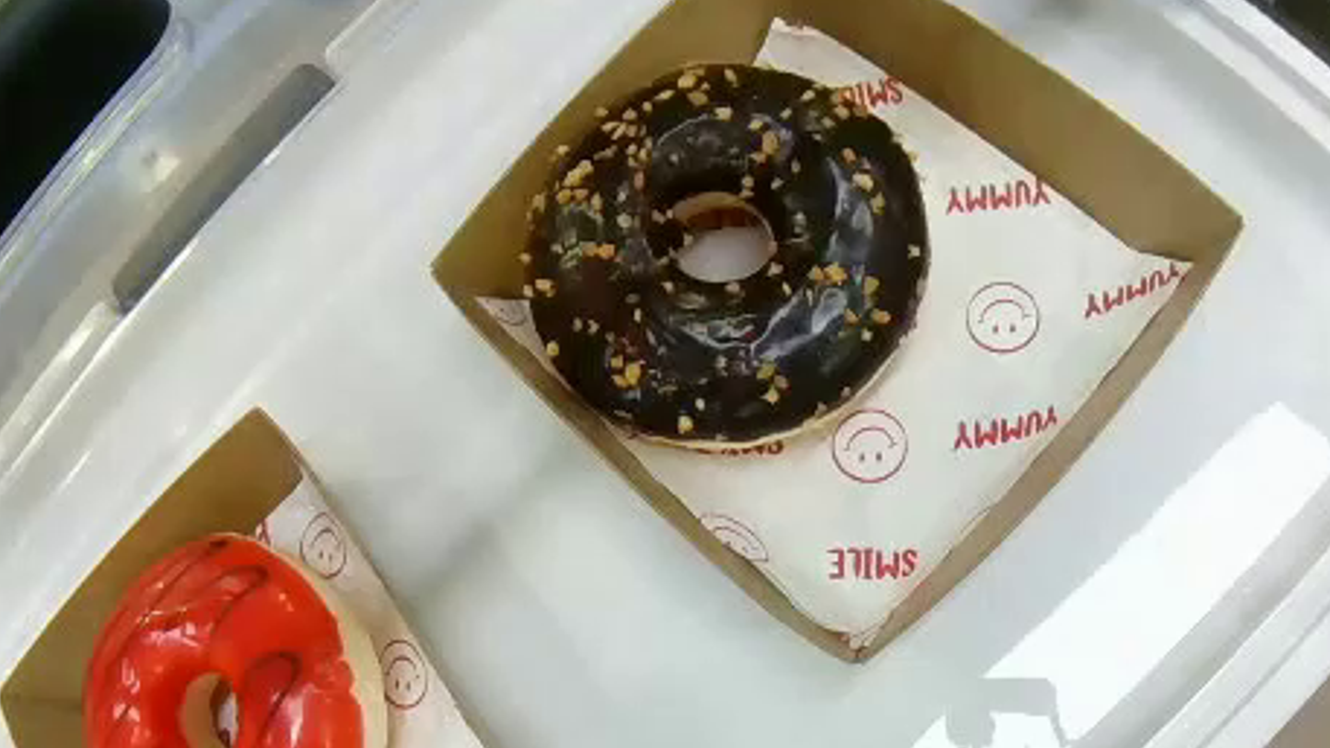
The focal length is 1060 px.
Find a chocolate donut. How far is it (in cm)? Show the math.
Pixel: (688, 359)
Opposite edges: (530, 217), (918, 294)
Span in the image = √((918 − 530)² + (294 − 217)²) = 396 px
Real span ≈ 9.0 cm
Depth = focal length × real span / span in the image = 1060 × 9.0 / 396 = 24.1 cm
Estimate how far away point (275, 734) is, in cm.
23.8
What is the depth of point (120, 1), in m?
0.07
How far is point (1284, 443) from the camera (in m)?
0.22
